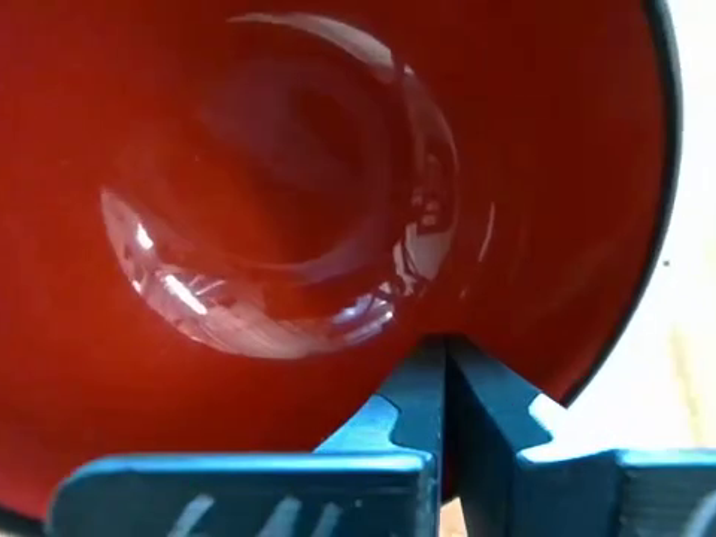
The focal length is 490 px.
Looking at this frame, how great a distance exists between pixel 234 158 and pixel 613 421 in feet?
0.493

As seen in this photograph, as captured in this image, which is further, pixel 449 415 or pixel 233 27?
pixel 233 27

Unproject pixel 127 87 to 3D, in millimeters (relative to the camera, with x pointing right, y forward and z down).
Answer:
(-58, 128, -46)

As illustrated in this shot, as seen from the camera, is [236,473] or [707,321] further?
[707,321]

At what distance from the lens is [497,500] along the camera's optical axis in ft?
0.211

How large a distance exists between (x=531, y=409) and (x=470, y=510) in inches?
0.99

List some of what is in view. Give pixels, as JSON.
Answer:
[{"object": "glossy red bowl", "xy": [290, 224]}]

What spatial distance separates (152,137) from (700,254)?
0.166 m

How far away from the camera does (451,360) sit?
0.288 ft

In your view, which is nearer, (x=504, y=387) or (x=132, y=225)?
(x=504, y=387)

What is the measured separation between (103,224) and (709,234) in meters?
0.178

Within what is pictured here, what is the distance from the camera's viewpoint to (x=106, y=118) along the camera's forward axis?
12.9 cm

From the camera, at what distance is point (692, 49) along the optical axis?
0.127 metres

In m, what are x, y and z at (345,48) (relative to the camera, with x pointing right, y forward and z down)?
(-0.003, 0.126, -0.057)

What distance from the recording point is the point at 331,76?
0.129 m

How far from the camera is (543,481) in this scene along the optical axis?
0.049 metres

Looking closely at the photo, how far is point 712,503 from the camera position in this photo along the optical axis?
33mm

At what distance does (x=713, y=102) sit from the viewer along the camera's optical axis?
131mm
